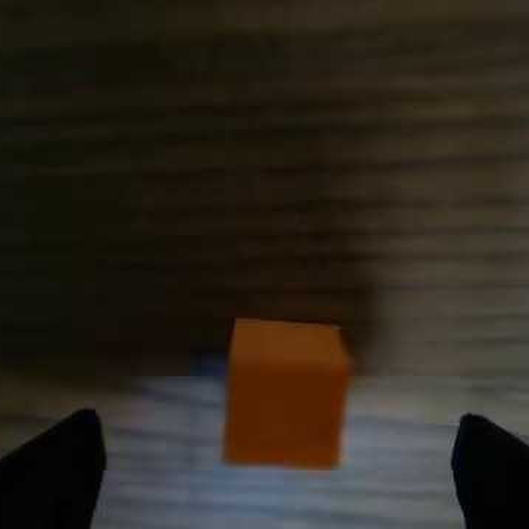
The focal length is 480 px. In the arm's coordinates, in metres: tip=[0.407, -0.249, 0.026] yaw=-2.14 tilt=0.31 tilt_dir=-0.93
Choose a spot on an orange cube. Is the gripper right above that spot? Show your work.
Orange cube: pixel (288, 365)
Where the gripper would land: (273, 426)
Error right in the picture ~ 0.003 m
Error up in the picture ~ 0.014 m
Picture right, in the arm's axes = (cos(yaw), sin(yaw)) = (cos(-2.14), sin(-2.14)) = (-0.539, -0.842)
Picture up, in the arm's axes = (-sin(yaw), cos(yaw)) = (0.842, -0.539)
Move = error right * picture right + error up * picture up = 0.003 * (-0.539, -0.842) + 0.014 * (0.842, -0.539) = (0.010, -0.010) m
Goal = tip + move = (0.407, -0.249) + (0.010, -0.010) = (0.417, -0.259) m
Distance to move = sqrt(0.010**2 + (-0.010)**2) = 0.014 m
Lined up (within 0.02 m)? 0.014 < 0.02, so yes
